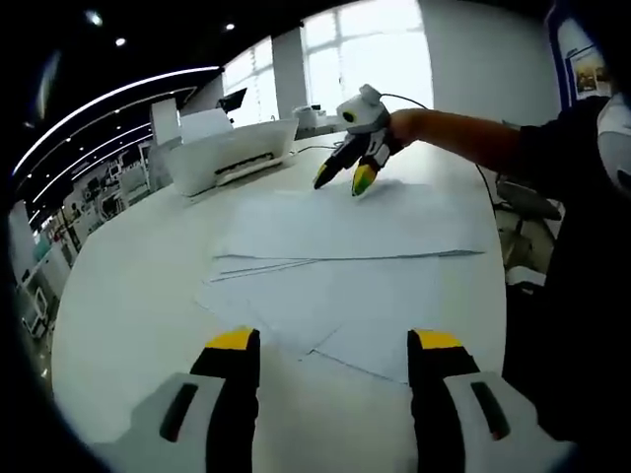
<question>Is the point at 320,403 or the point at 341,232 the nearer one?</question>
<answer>The point at 320,403.</answer>
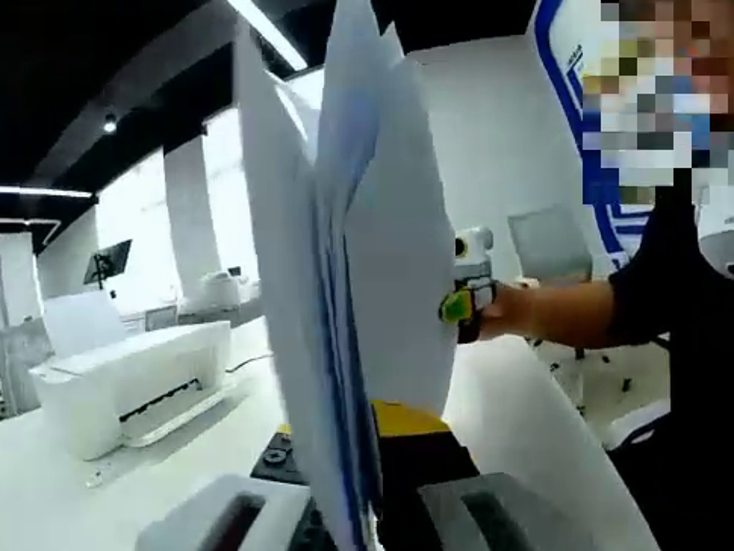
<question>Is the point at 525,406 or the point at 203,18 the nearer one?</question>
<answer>The point at 525,406.</answer>
